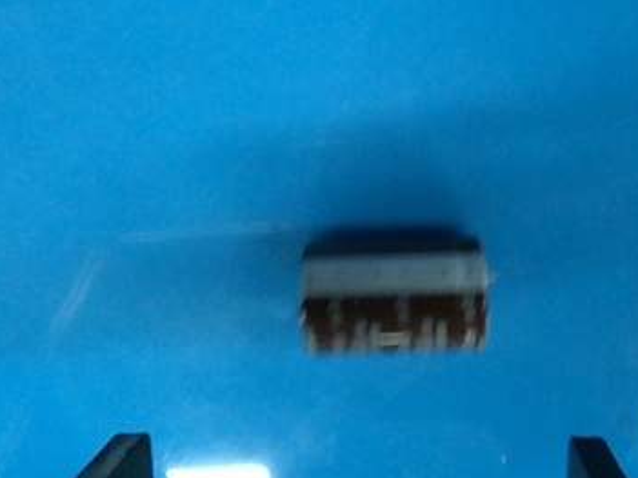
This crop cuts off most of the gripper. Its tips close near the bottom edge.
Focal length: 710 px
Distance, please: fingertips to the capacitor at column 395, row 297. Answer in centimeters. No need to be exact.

~4 cm.

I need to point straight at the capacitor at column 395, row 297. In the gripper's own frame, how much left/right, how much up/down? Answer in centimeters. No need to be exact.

Right: 1 cm and up: 4 cm.

